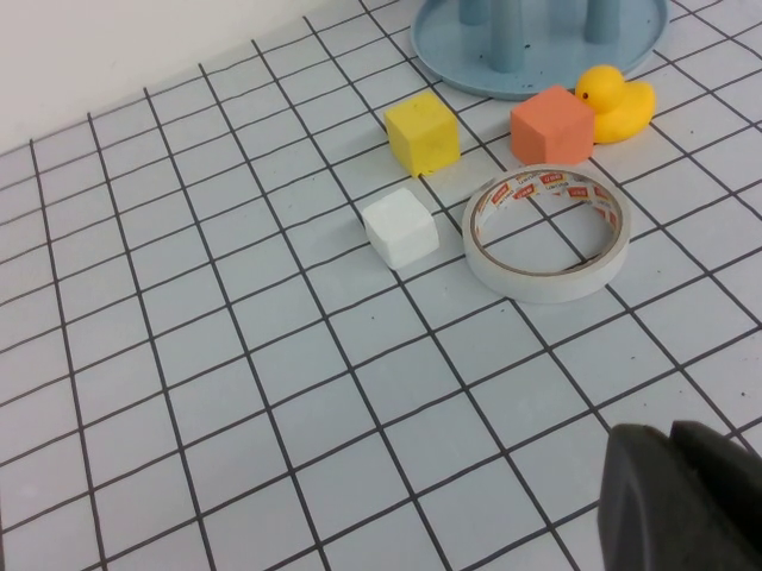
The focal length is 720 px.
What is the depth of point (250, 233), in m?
0.47
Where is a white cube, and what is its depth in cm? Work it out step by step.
Position in the image: (400, 226)
Edges: (384, 198), (417, 258)
Size in the image = sqrt((417 - 384)**2 + (258 - 198)**2) = 68 px
Physical size ~ 4.1 cm
Depth = focal length * physical size / size in the image = 720 * 4.1 / 68 = 43.4 cm
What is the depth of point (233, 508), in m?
0.35
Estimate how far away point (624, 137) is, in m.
0.46
